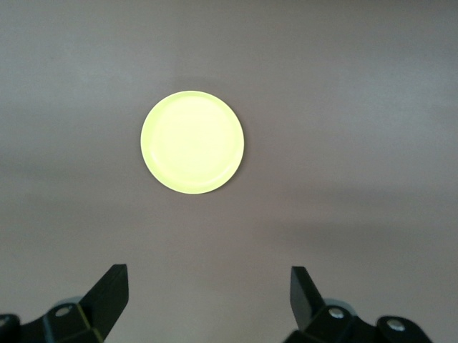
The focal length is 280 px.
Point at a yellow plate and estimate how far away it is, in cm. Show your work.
Location: (191, 139)
Endpoints: (141, 142), (243, 142)
Size in the image = 243 - 141 = 102 px
True size: about 18.6 cm
Depth = focal length * true size / size in the image = 280 * 18.6 / 102 = 51.1 cm
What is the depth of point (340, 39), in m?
0.48
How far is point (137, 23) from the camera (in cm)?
48.1
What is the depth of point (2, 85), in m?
0.50
